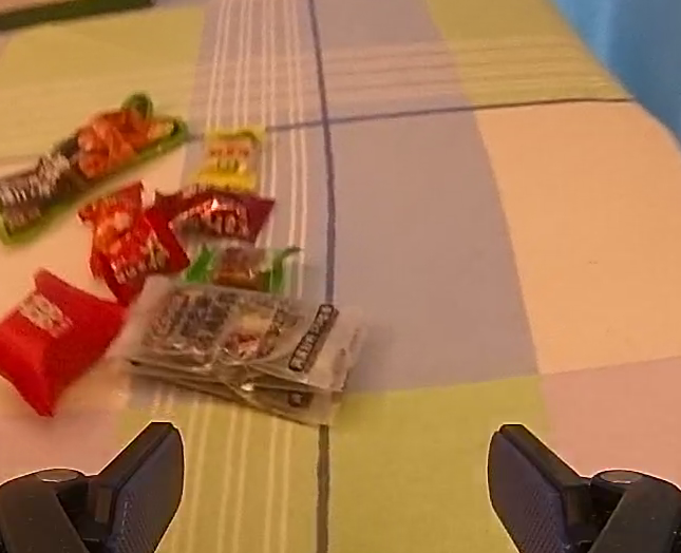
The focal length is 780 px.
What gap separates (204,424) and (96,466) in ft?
0.135

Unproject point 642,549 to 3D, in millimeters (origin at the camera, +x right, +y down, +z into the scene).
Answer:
(32, 29, 77)

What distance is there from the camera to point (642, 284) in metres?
0.302

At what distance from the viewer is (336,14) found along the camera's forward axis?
49.9 centimetres

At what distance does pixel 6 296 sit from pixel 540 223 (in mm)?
235

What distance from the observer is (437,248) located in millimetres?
328

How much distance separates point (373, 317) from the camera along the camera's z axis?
0.303 meters

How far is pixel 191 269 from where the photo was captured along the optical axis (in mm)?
309

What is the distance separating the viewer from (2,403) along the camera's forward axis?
282 millimetres

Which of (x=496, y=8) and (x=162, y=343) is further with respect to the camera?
(x=496, y=8)

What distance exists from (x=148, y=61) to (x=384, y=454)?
316 mm

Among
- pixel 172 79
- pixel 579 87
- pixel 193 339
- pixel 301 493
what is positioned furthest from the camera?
pixel 172 79

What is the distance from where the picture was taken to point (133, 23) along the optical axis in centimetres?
51.8

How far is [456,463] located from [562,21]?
1.107 ft

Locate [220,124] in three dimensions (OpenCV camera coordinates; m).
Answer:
(-0.063, -0.080, 0.409)

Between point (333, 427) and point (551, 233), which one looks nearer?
point (333, 427)

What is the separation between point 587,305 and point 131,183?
0.682 ft

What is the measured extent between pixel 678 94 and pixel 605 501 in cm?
81.8

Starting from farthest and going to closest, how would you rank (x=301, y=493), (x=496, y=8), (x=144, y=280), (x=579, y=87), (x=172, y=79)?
1. (x=496, y=8)
2. (x=172, y=79)
3. (x=579, y=87)
4. (x=144, y=280)
5. (x=301, y=493)

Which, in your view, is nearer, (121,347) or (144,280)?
(121,347)

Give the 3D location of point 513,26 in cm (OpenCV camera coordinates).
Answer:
(10.9, -15.6, 47.1)

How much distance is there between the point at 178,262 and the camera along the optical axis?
326mm

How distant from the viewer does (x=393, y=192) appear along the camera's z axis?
35.8 centimetres
